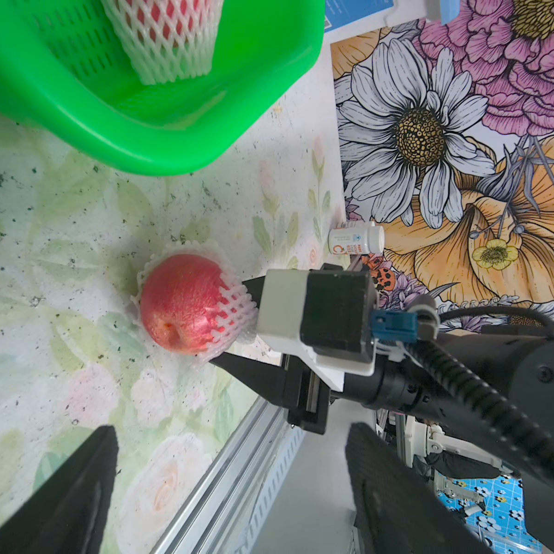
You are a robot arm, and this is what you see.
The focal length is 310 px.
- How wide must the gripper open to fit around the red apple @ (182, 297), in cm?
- about 4.9 cm
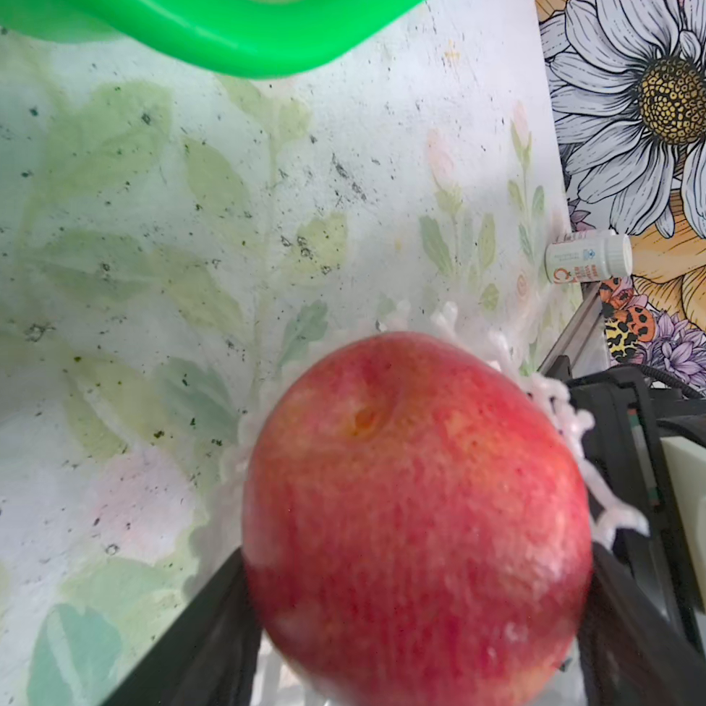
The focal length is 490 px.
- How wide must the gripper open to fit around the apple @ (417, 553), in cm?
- about 6.0 cm
